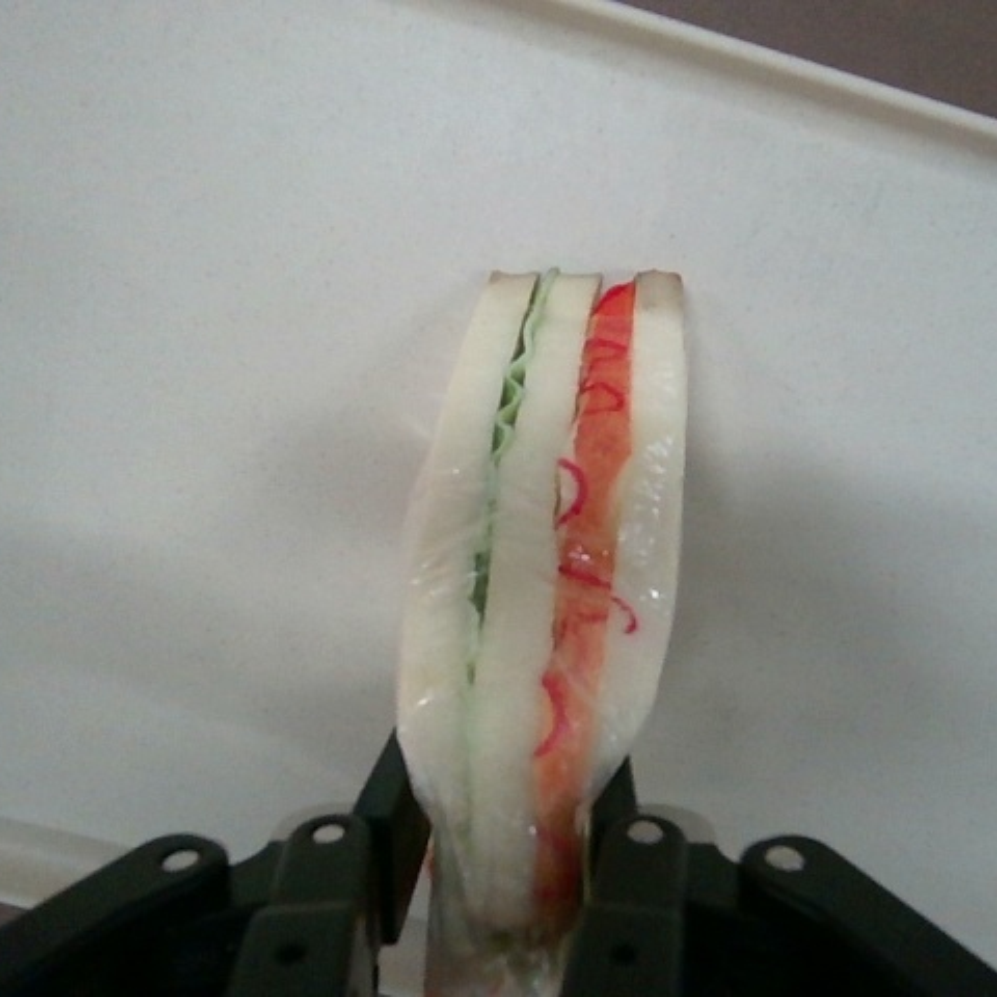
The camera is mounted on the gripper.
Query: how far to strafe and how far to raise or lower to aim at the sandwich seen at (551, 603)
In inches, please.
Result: Right by 0.3 inches and up by 1.6 inches
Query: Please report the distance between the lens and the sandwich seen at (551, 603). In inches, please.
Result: 5.3 inches
